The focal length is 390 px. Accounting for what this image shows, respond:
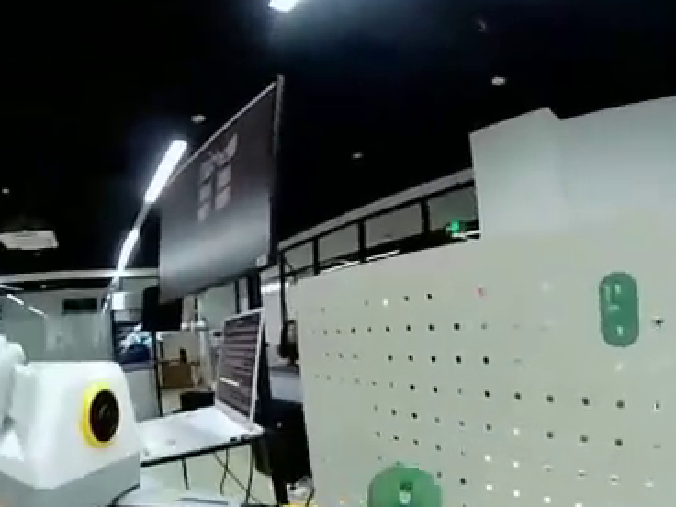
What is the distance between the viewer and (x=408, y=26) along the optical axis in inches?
81.01

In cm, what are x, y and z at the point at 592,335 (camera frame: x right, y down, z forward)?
(15.7, 4.5, 20.0)

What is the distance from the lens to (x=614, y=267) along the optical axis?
19.3 centimetres

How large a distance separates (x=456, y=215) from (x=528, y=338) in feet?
12.284

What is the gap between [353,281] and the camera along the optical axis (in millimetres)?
394

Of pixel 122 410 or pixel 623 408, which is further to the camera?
pixel 623 408

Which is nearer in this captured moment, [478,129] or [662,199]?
[662,199]

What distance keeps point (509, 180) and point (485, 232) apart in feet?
1.438

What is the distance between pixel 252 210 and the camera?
2.202 ft

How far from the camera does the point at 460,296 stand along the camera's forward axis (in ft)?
0.942

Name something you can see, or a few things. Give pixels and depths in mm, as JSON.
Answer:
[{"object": "green hook", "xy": [405, 495], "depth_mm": 108}]

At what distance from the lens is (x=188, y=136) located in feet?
10.075

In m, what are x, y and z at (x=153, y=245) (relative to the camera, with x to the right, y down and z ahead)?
(-2.669, -0.230, 5.192)

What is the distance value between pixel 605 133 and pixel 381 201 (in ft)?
8.882

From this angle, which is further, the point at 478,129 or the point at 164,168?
the point at 164,168

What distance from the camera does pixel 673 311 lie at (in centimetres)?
15.9

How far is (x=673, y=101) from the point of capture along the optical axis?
1.824 meters

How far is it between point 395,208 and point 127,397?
14.497ft
